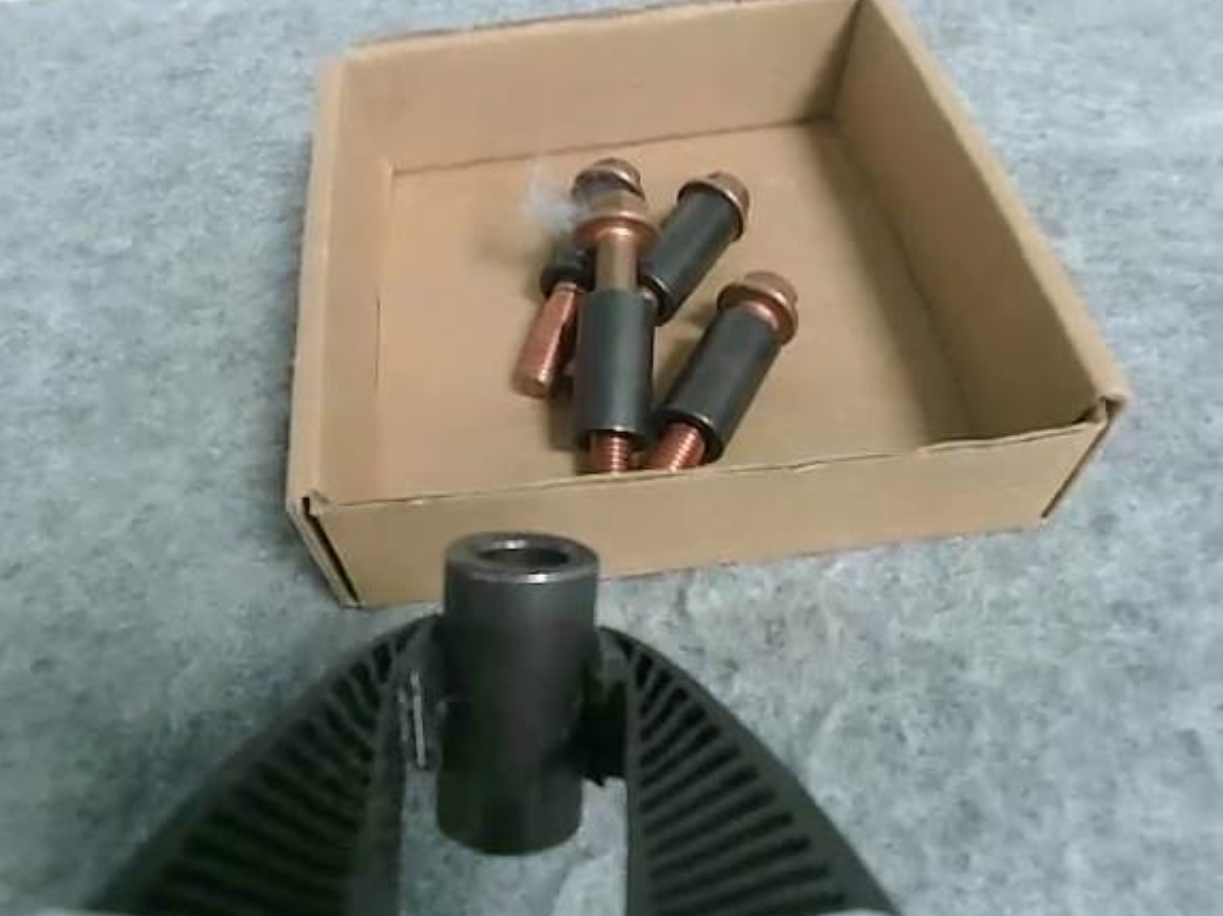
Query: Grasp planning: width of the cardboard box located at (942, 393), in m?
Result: 0.160 meters
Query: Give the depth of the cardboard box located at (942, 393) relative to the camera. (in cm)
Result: 23.4 centimeters
